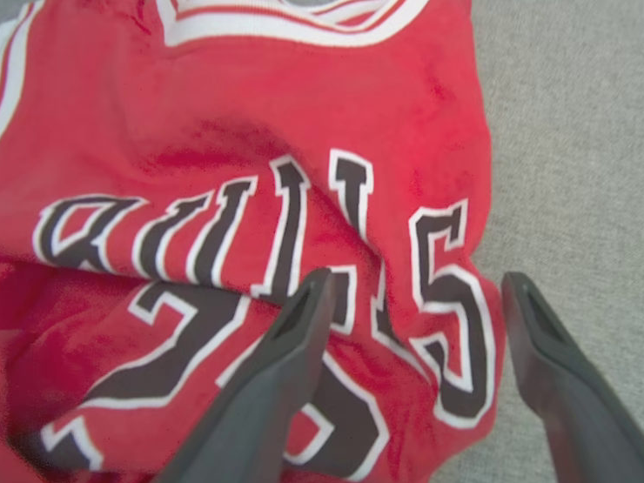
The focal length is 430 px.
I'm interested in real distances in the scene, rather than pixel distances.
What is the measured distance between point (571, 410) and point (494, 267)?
92 millimetres

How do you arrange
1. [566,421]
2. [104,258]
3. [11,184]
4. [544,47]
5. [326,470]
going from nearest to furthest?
[566,421] → [326,470] → [104,258] → [11,184] → [544,47]

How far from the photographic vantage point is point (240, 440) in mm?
69

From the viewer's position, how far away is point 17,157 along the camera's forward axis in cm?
18.8

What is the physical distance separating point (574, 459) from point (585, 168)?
14.5cm

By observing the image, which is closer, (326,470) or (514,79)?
(326,470)

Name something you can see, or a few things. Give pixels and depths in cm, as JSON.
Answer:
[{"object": "garment", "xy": [237, 139], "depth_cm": 14.5}]

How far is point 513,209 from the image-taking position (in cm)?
16.1

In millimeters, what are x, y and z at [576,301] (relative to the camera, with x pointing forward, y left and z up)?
(142, -93, -22)

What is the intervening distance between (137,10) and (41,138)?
76mm

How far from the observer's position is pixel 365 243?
126 mm

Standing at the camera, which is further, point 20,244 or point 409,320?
point 20,244

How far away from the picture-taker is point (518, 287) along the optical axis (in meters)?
0.091

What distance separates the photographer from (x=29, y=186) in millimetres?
171

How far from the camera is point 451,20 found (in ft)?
0.573

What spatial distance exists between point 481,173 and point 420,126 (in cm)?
2.6

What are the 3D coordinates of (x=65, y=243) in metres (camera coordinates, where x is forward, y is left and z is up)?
(0.131, 0.070, -0.001)

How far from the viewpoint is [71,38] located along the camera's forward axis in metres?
0.209
